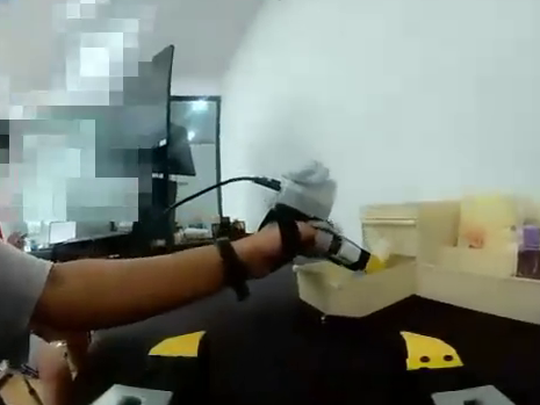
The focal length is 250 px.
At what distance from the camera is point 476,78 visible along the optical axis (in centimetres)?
33.0

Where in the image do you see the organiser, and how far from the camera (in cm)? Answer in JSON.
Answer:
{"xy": [483, 254], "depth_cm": 24.9}

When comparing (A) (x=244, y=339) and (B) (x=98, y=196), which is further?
(B) (x=98, y=196)

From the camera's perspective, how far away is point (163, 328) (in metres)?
0.287

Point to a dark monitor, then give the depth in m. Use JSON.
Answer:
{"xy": [157, 130], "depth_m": 0.681}

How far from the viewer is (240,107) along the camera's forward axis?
6.304 ft

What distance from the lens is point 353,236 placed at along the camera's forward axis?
76.4 cm

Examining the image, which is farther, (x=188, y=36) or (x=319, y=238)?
(x=188, y=36)

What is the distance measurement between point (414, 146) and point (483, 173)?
19.9 cm

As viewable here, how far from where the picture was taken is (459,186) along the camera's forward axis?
16.20 inches

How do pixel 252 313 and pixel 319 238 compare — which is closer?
pixel 319 238

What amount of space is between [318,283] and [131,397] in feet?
0.953

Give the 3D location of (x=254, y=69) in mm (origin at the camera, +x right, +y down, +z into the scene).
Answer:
(-138, -963, 1595)

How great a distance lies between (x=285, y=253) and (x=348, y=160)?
0.580 metres

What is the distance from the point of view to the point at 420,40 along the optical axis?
0.444 metres

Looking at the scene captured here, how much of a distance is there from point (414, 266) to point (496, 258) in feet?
0.434

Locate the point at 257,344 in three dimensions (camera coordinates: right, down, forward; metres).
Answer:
(-0.019, 0.157, 0.243)

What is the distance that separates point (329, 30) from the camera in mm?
798

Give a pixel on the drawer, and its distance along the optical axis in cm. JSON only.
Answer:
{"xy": [350, 287], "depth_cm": 27.3}

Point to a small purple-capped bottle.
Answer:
(532, 251)

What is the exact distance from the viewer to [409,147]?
1.759ft
